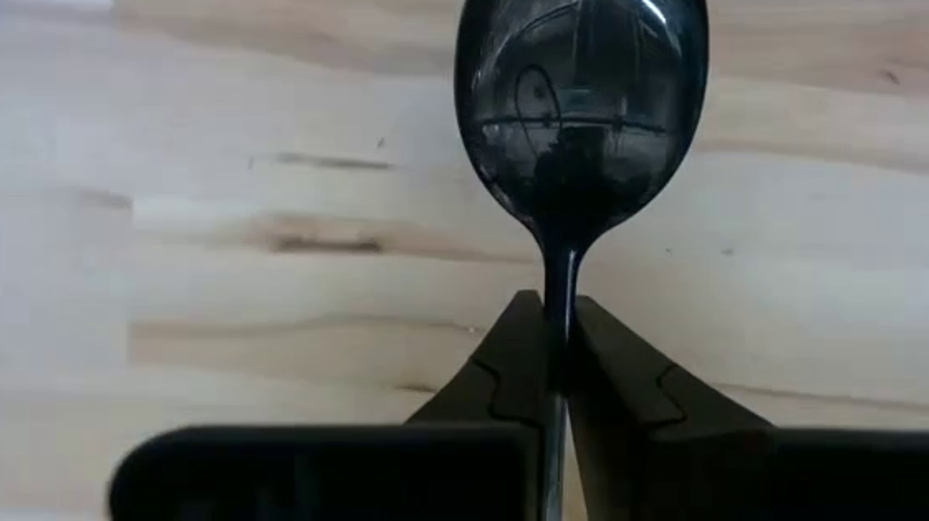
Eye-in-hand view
Quick one: gripper-relative move to the dark shiny spoon located at (582, 48), all three components? Right: 0 cm, up: 5 cm, back: 1 cm.
